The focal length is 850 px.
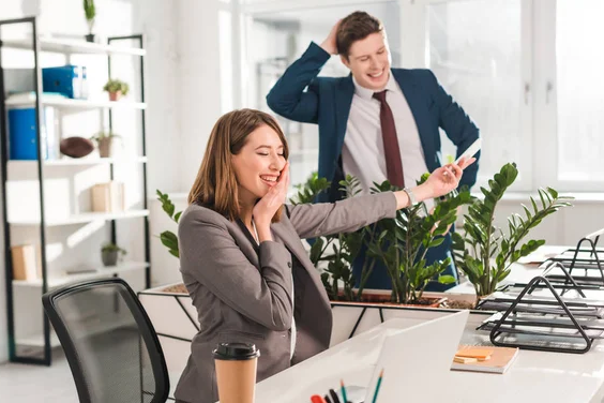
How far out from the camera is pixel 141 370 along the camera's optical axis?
1908 millimetres

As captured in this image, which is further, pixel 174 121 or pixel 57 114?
pixel 174 121

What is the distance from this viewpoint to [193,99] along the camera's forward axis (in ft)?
19.6

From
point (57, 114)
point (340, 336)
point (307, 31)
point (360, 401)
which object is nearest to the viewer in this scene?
point (360, 401)

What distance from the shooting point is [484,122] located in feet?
17.3

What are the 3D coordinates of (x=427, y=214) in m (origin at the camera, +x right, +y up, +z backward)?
(0.37, -0.04, -2.47)

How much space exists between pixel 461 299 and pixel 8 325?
3097 mm

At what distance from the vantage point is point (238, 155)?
201cm

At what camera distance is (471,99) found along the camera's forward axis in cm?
532

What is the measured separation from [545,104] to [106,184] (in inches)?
106

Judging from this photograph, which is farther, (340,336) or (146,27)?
(146,27)

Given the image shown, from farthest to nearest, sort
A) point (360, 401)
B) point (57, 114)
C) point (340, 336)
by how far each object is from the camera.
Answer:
1. point (57, 114)
2. point (340, 336)
3. point (360, 401)

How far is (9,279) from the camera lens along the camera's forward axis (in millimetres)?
4613

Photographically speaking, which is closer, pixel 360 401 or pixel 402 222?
pixel 360 401

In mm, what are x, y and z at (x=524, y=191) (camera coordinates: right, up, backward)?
(1382, 63, -5257)

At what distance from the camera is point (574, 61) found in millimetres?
5053

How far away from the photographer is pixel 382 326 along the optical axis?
210 centimetres

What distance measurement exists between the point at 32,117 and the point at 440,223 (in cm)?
283

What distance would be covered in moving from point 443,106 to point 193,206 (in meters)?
1.30

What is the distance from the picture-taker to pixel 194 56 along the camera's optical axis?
5.94 m

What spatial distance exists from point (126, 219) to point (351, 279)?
10.7 ft

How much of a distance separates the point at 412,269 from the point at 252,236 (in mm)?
607

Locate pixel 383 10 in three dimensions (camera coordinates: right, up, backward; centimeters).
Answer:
(54, 125, -556)
